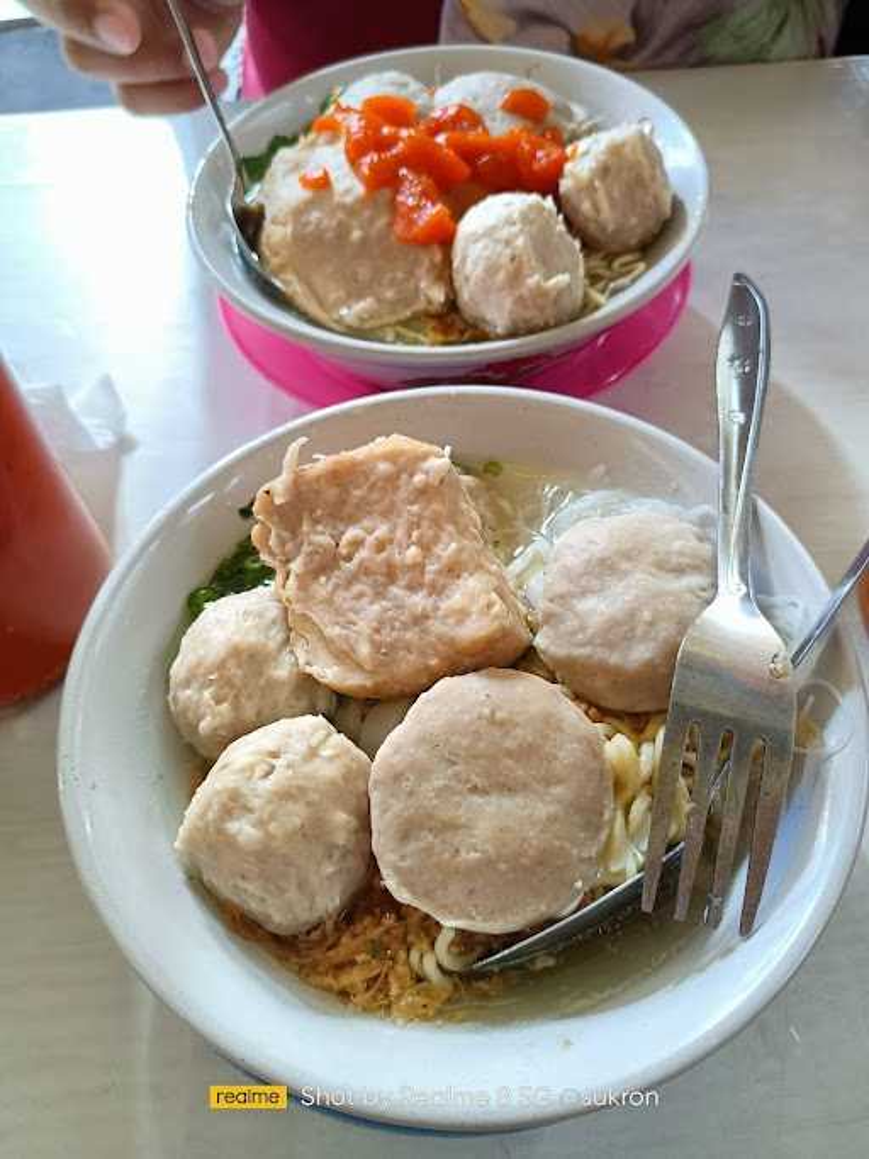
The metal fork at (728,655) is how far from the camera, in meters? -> I'd estimate 0.364 meters.
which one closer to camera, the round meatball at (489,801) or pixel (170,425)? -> The round meatball at (489,801) sits closer.
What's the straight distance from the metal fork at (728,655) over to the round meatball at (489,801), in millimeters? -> That's roughly 66 millimeters.
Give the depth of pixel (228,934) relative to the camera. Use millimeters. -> Roughly 362 millimeters.
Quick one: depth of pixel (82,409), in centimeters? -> That's 50.7 centimeters.
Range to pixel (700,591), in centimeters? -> About 38.3 centimeters from the camera.
